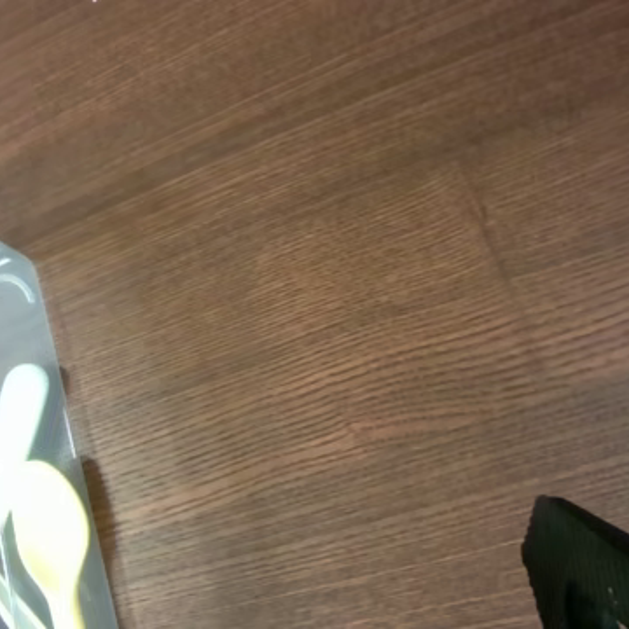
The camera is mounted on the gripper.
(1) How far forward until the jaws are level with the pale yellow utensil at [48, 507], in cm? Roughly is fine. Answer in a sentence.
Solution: The fingertips would come level with the pale yellow utensil at [48, 507] after a forward move of 12 centimeters.
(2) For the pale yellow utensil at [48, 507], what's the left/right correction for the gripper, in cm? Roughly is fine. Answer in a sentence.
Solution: The left/right gap between the gripper fingers and the pale yellow utensil at [48, 507] measures 9 centimeters to the left.
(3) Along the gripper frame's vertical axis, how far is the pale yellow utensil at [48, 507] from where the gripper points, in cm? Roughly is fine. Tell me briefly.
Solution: You'd move 11 centimeters down.
